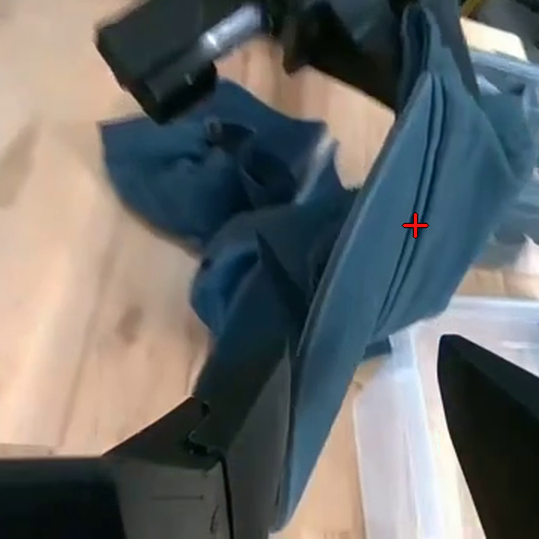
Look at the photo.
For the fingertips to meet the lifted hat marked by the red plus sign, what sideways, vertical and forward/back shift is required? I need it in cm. It needs 1.9 centimeters to the right, 1.3 centimeters up and 5.9 centimeters forward.
